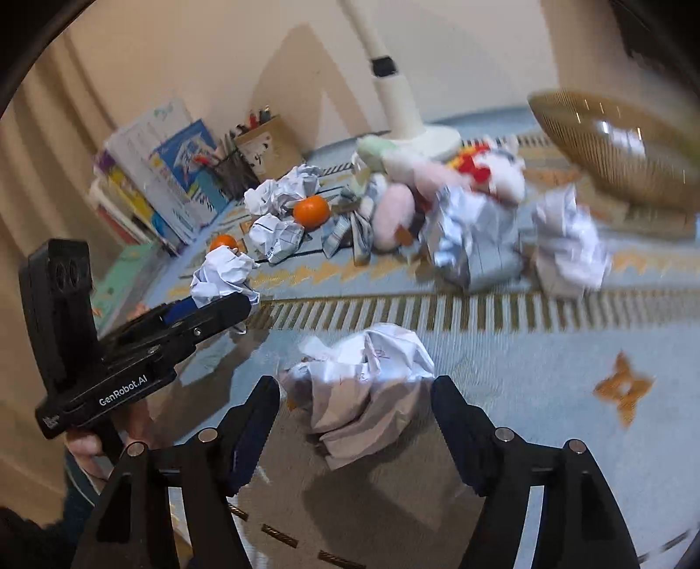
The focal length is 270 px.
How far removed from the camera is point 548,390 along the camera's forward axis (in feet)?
0.35

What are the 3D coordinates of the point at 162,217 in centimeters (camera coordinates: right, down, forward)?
(-36.9, -17.8, 40.5)

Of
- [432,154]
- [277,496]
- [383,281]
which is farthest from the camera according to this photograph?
[432,154]

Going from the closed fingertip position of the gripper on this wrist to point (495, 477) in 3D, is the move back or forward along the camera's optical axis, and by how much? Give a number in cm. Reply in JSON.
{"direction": "back", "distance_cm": 7.2}

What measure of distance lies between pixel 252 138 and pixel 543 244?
445 mm

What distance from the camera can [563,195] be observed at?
0.327 ft

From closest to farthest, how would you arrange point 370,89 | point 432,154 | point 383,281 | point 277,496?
point 277,496
point 383,281
point 432,154
point 370,89

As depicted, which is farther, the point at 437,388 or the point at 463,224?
the point at 463,224

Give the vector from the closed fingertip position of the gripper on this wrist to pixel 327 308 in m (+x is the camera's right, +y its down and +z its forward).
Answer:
(-0.021, -0.038, 0.075)

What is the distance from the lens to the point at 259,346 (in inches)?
8.22

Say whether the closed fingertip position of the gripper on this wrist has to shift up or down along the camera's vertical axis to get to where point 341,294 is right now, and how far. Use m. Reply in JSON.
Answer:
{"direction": "up", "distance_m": 0.048}

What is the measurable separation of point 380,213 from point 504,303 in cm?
10.7

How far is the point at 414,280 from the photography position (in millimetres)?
188

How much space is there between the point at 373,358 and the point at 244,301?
0.10 m

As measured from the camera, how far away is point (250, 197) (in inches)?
12.75

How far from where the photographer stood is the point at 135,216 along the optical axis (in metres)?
0.41

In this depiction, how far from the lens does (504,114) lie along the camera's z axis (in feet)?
0.96

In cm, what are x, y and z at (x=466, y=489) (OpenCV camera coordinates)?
(5.3, 8.5, 9.9)

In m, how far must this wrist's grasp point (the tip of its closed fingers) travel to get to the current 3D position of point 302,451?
0.06

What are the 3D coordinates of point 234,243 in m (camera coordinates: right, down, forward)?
(-0.156, -0.088, 0.326)

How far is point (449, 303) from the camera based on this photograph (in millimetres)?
165

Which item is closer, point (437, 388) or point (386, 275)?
point (437, 388)

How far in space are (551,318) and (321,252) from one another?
7.94 inches

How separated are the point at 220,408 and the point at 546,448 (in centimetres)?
21.0

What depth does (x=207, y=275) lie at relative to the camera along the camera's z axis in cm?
16.5

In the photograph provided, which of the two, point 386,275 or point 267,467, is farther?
point 386,275

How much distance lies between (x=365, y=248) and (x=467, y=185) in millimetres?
91
